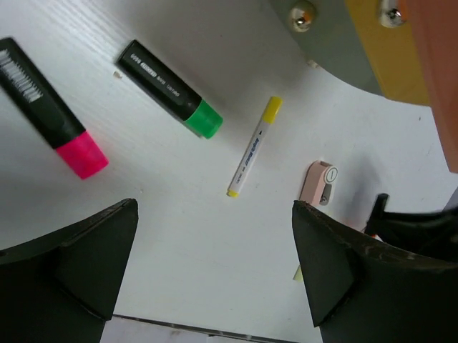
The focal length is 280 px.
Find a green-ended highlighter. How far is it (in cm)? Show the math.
Position in the image: (139, 63)
Endpoints: (124, 51), (216, 131)
Apparent size = sqrt((216 - 124)**2 + (131 - 51)**2) = 122 px
True size ~ 10.4 cm
Depth = focal length * true size / apparent size = 280 * 10.4 / 122 = 23.9 cm
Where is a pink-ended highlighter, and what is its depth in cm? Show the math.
Position in the image: (23, 81)
Endpoints: (29, 121), (59, 97)
Apparent size = sqrt((59 - 29)**2 + (121 - 97)**2) = 38 px
True size ~ 2.6 cm
Depth = focal length * true size / apparent size = 280 * 2.6 / 38 = 19.2 cm
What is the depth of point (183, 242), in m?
0.316
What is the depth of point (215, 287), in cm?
36.9
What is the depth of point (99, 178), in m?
0.244
